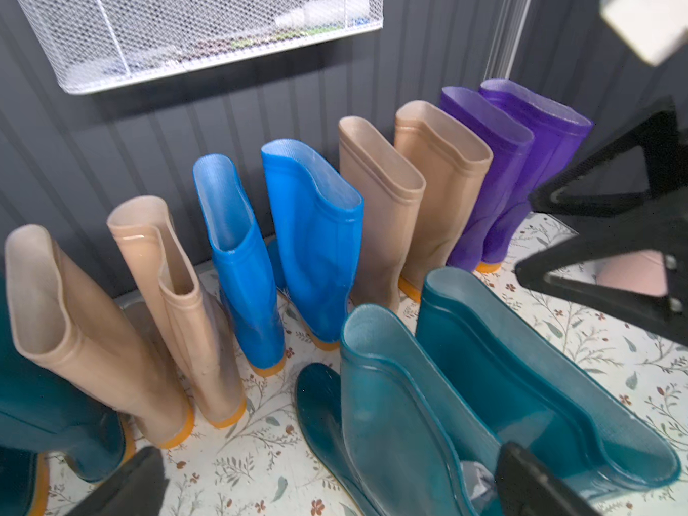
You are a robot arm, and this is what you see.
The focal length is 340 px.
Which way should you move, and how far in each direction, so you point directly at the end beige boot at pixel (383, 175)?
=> 0.062m to the right / 0.003m up
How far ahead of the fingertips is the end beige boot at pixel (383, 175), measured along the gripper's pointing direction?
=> 0.311m
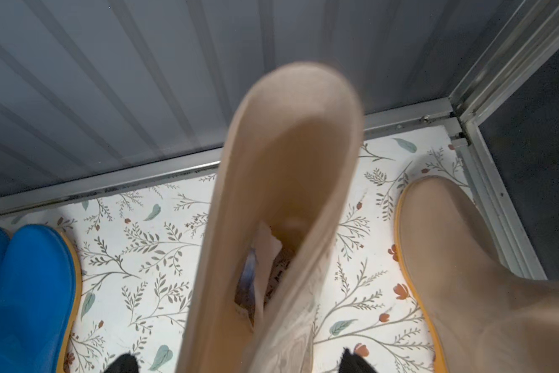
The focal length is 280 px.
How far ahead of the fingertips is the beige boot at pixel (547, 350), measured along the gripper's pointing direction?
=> 0.054m
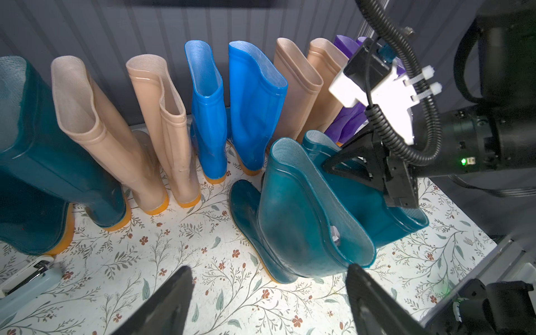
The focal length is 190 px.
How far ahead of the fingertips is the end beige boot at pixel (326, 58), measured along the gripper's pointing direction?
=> 0.407m
